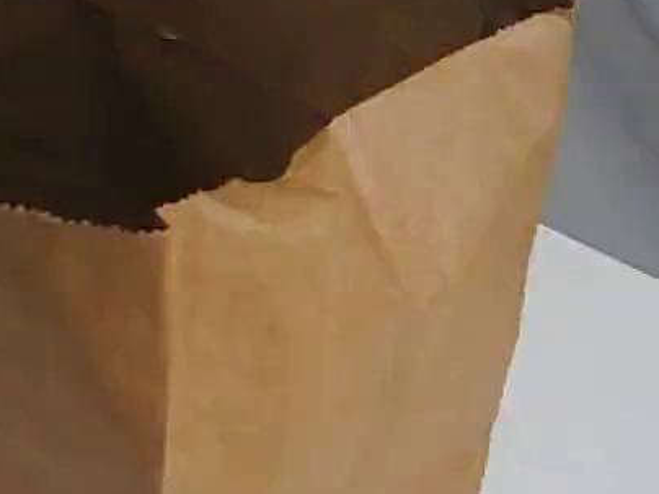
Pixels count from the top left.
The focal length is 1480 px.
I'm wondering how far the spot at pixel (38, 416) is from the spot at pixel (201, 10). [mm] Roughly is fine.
approx. 186 millimetres
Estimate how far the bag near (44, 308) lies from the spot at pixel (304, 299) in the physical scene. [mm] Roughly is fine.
approx. 54 millimetres
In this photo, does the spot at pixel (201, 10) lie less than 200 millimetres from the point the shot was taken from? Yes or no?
no
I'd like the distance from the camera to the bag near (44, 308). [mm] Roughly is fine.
approx. 272 millimetres
